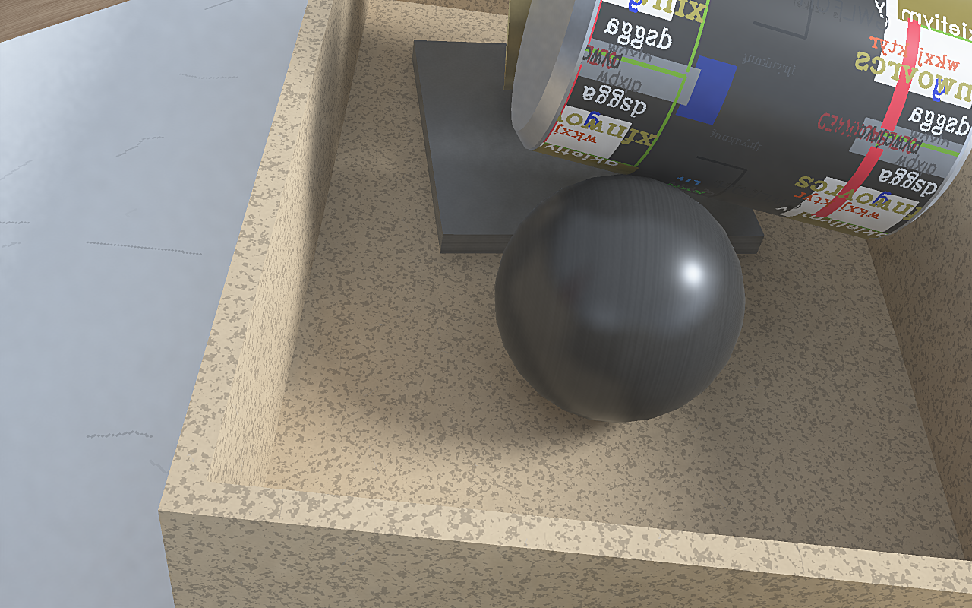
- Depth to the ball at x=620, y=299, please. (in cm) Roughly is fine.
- around 25 centimeters
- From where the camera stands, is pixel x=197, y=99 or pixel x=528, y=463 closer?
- pixel x=528, y=463
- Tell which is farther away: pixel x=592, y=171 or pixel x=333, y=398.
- pixel x=592, y=171
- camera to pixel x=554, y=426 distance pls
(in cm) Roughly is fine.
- around 29 centimeters
